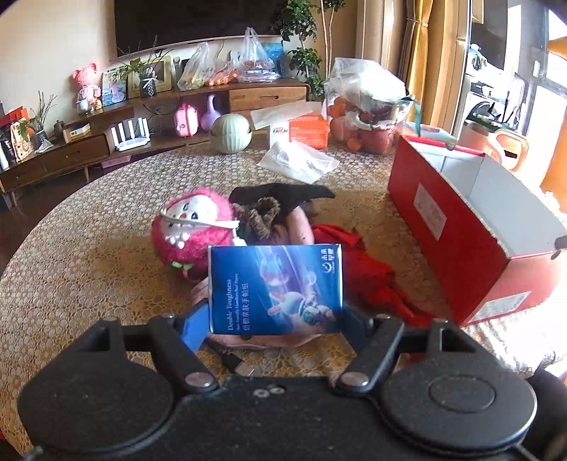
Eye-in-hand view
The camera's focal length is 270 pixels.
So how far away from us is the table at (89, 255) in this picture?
about 12.0 inches

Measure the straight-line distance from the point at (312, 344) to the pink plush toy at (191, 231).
about 6.0 inches

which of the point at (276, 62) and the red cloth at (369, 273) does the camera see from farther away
the point at (276, 62)

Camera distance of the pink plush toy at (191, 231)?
about 9.5 inches

